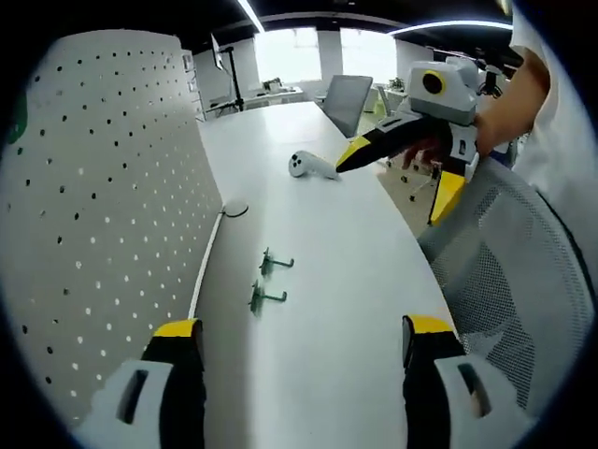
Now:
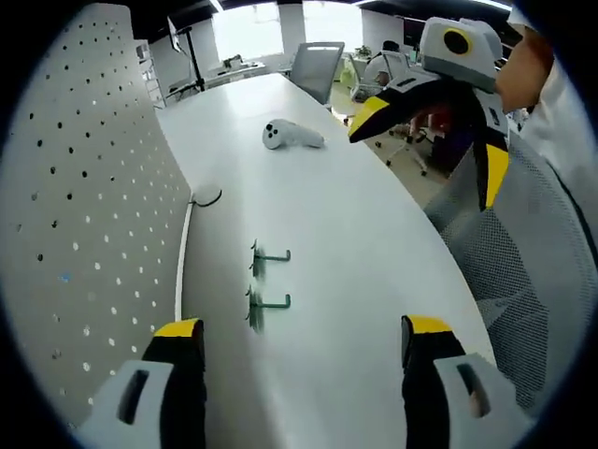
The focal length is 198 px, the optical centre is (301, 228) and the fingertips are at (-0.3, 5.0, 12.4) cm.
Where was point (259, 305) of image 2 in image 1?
[261, 295]
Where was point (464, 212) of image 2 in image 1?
[456, 242]
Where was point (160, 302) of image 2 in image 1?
[179, 296]
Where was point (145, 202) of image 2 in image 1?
[174, 204]
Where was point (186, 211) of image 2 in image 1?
[215, 220]
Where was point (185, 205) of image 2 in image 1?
[214, 214]
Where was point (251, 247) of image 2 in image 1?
[264, 252]
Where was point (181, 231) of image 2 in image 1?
[209, 235]
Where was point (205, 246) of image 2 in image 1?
[227, 249]
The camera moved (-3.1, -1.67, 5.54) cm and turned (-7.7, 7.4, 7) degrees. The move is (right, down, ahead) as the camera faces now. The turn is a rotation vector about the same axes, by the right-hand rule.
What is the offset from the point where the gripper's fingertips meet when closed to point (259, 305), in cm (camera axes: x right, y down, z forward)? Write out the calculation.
Same point in image 1: (261, 295)
Lens distortion: small
Corrected for the turn = (261, 295) rotated by (7.7, -7.4, -7) degrees = (243, 274)
Parallax in y = 274 - 305 = -31 px
Pixels from centre = 274 - 228 = 46 px
Depth = (focal length * move down - pixels from centre * move ahead) / parallax = (198 * (-1.67) - 46 * 5.54) / (-31) = (-330.66 - 254.84) / (-31) = -585.5 / (-31) = 18.9 cm
Right of the camera: about -4.4 cm
Down from the camera: about 7.8 cm
From the fingertips = (right, down, depth) - fingertips = (-4.4, 7.8, 18.9) - (-0.3, 5.0, 12.4) = (-4.1, 2.8, 6.5) cm
Between the fingers? no
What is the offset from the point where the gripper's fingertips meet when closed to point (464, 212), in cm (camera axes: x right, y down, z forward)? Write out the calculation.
Same point in image 1: (456, 242)
Lens distortion: too large to triangulate
Depth by eye: about 20.6 cm
Right of the camera: about 22.8 cm
Down from the camera: about -2.2 cm
From the fingertips = (right, down, depth) - fingertips = (22.8, -2.2, 20.6) - (-0.3, 5.0, 12.4) = (23.1, -7.2, 8.2) cm
Between the fingers? no
